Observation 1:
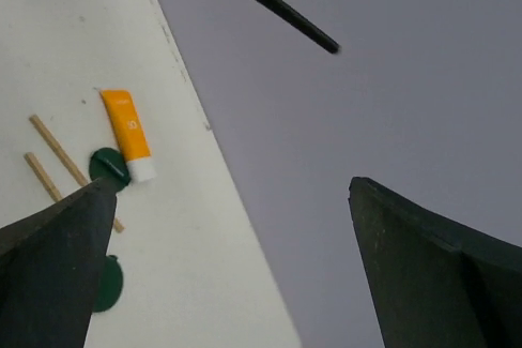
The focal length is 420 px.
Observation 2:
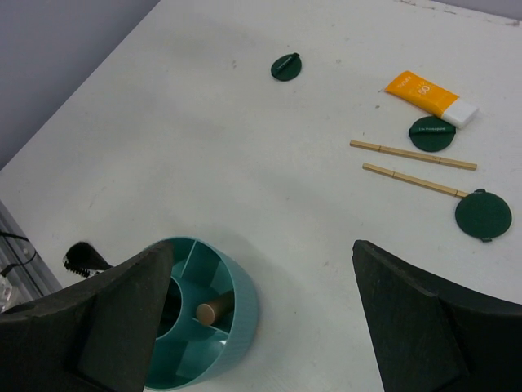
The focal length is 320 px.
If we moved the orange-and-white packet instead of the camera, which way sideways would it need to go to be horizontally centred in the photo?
left
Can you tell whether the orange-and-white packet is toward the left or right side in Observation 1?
left
